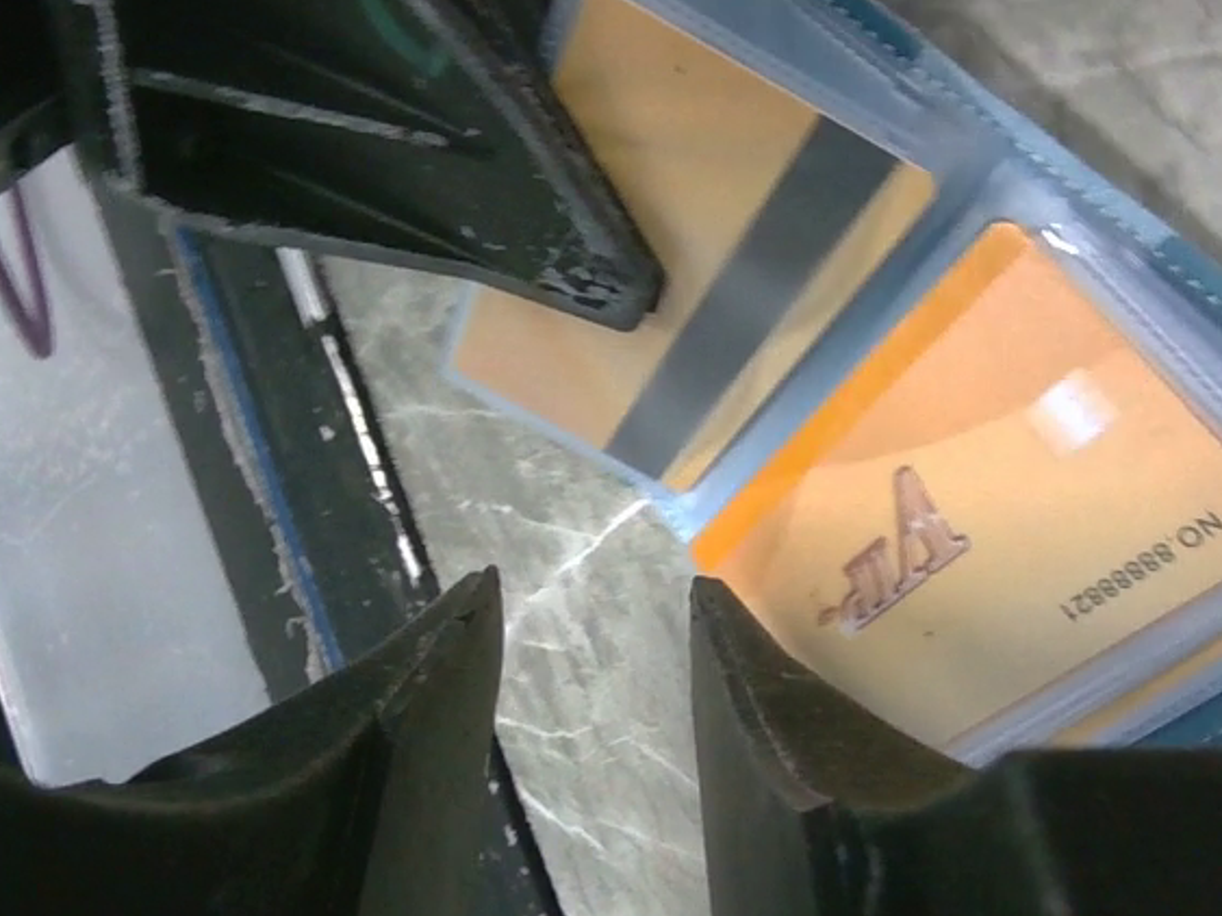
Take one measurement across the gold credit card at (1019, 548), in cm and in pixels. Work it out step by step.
Physical size: about 5.4 cm
Opposite edges: (845, 382), (1117, 641)
Size in the image = sqrt((1117 - 845)^2 + (641 - 382)^2) = 376 px
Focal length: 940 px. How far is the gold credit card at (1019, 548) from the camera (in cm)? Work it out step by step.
Depth = focal length * physical size / size in the image = 940 * 5.4 / 376 = 13.5 cm
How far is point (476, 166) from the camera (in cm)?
13.8
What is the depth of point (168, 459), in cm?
36.7
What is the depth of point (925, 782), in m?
0.071
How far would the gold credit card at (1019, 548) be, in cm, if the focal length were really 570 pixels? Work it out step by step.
Depth = focal length * physical size / size in the image = 570 * 5.4 / 376 = 8.2 cm
